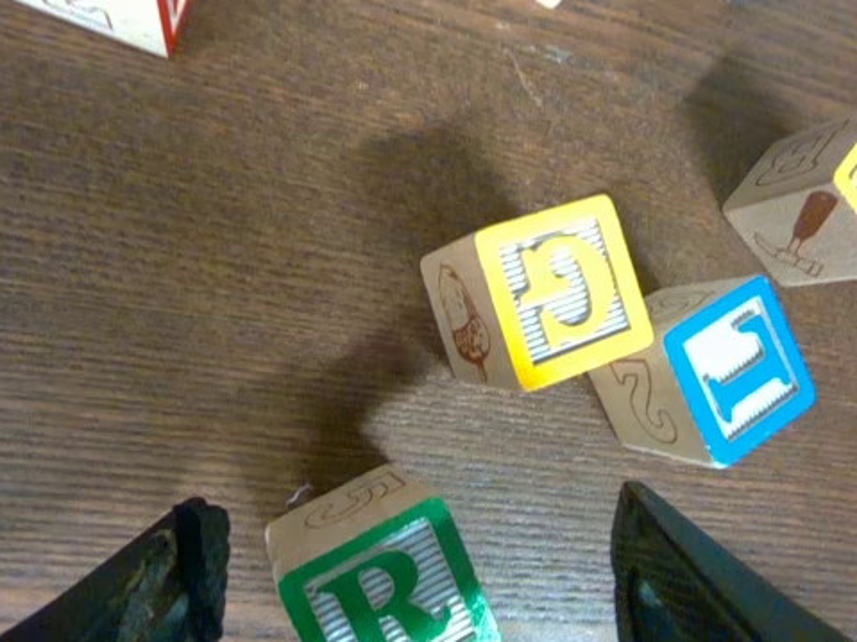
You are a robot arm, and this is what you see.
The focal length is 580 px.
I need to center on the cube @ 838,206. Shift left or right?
right

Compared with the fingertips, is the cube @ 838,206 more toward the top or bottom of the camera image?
top

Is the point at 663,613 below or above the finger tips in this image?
below

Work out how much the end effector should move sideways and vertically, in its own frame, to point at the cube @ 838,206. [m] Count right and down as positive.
[0.102, -0.038]

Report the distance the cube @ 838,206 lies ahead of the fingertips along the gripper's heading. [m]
0.060

